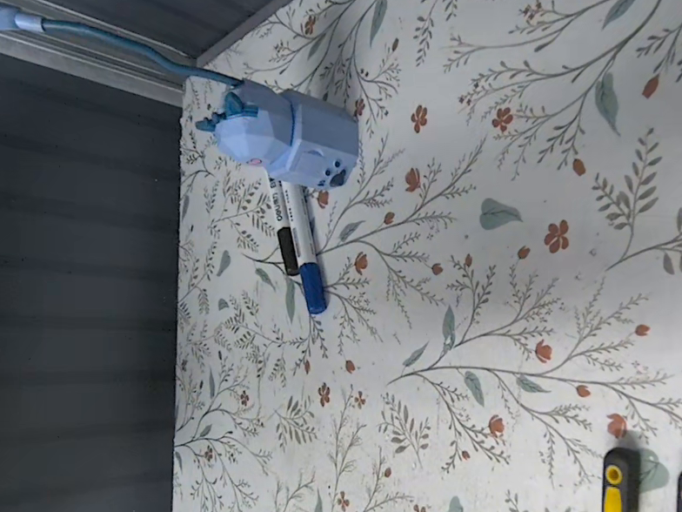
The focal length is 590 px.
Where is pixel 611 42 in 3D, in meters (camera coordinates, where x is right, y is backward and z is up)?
(0.148, -0.308, 0.107)

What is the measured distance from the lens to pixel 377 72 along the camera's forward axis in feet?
1.541

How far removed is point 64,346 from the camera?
26.54 inches

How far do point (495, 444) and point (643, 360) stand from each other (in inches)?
4.15

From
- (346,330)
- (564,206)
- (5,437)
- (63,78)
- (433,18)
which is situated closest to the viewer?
(564,206)

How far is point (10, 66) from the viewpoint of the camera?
701 millimetres

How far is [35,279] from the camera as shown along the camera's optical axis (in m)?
0.671

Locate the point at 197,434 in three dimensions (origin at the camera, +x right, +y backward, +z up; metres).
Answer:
(-0.149, -0.655, -0.183)

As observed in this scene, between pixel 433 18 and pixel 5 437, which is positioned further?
pixel 5 437

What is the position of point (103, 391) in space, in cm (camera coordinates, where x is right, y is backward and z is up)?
(-25.3, -68.6, -14.3)

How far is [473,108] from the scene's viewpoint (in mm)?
383

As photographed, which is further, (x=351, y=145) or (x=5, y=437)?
(x=5, y=437)

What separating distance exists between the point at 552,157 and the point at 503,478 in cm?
17.9

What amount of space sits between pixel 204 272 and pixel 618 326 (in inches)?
19.24

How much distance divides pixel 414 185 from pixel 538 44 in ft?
0.396

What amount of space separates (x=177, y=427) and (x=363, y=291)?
1.153 feet

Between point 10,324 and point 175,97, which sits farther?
point 175,97

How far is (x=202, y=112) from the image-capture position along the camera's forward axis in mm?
716

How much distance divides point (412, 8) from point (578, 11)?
0.482 ft

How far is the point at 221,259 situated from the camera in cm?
65.2

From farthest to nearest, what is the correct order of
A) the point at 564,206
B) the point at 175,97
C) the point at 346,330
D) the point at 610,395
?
the point at 175,97, the point at 346,330, the point at 564,206, the point at 610,395

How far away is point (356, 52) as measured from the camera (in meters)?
0.494

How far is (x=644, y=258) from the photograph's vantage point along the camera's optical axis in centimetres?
27.6
